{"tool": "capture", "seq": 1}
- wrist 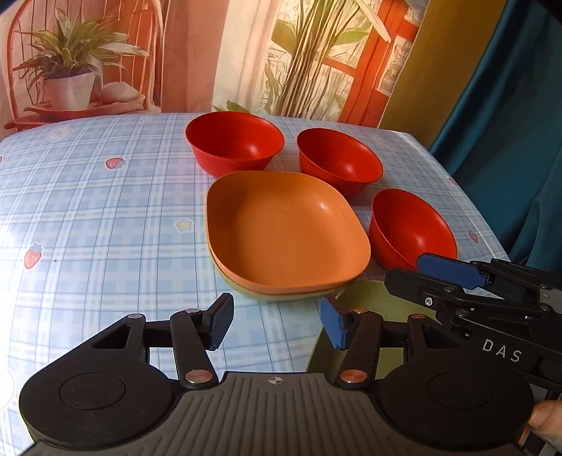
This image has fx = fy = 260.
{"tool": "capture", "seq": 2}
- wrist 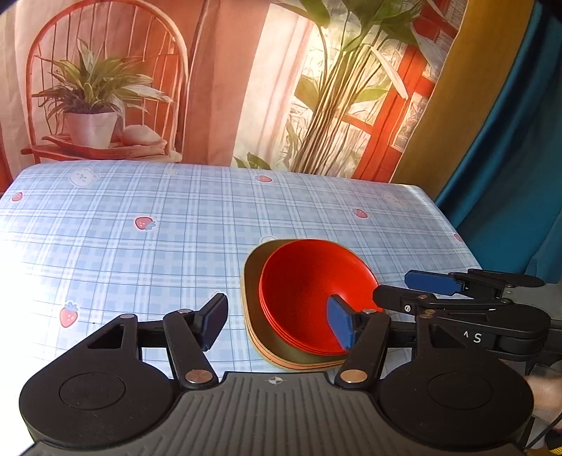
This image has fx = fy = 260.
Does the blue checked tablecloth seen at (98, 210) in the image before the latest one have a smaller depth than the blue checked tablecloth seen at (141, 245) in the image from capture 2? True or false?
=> True.
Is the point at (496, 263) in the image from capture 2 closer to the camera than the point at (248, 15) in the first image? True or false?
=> False.
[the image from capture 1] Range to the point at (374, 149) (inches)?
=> 16.9 inches.
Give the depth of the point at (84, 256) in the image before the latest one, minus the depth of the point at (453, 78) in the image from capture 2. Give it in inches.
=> -8.6 inches.
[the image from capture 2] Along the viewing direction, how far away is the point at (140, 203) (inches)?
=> 12.7 inches.
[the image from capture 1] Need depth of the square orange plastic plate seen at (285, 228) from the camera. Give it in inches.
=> 10.2 inches.
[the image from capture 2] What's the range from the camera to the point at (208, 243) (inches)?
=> 12.1 inches.
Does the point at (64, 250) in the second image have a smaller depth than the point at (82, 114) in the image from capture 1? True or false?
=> True.
